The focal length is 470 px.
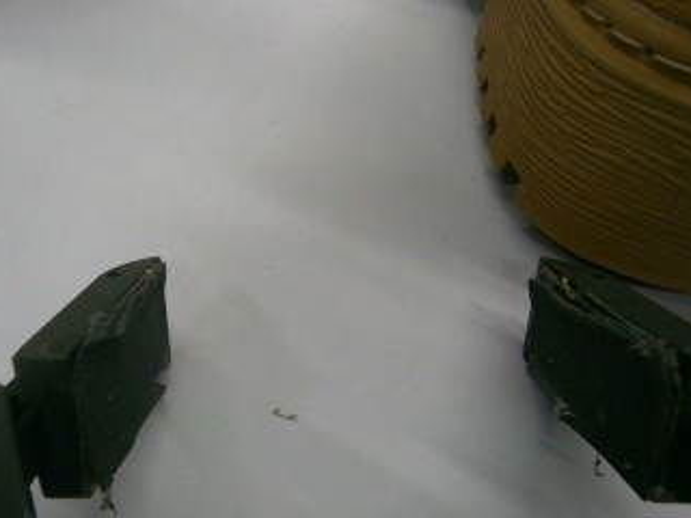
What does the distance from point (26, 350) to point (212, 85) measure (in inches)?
4.59

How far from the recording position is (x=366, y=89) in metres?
0.15

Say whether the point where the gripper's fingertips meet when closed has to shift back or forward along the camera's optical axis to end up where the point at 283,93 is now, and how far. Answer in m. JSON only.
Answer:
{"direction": "forward", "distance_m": 0.038}

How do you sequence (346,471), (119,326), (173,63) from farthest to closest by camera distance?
(173,63) > (346,471) > (119,326)

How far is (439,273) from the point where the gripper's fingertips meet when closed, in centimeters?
2.4

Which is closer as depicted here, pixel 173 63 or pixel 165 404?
pixel 165 404

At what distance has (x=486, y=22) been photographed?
0.493ft

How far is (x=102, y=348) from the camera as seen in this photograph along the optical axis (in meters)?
0.06

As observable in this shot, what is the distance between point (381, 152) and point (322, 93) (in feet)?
0.10

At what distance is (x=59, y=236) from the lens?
11.5 cm

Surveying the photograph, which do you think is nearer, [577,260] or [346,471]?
[346,471]

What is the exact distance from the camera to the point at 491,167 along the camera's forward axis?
0.14m

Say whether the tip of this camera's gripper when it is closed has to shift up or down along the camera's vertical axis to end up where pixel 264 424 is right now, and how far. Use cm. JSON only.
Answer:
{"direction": "down", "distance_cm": 2.7}

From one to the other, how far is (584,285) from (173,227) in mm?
93

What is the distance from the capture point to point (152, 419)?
0.09 meters

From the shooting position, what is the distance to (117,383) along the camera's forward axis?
6.7 cm

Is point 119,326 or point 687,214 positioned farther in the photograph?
point 687,214

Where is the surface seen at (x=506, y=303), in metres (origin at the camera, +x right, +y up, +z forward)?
(0.037, -0.010, 0.113)

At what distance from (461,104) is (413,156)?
0.096ft

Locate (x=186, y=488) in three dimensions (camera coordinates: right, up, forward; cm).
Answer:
(-3.0, -4.3, 8.6)

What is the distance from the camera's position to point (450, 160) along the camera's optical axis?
138 millimetres

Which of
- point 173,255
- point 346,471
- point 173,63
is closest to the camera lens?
point 346,471

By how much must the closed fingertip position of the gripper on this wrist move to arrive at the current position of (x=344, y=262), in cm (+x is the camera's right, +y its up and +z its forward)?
(0.0, 0.6, 0.4)

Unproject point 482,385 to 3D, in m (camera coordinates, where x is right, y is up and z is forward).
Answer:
(0.029, -0.027, 0.102)

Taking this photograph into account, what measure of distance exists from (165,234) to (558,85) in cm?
9.7

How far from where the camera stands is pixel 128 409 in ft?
0.23

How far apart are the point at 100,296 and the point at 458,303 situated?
77 millimetres
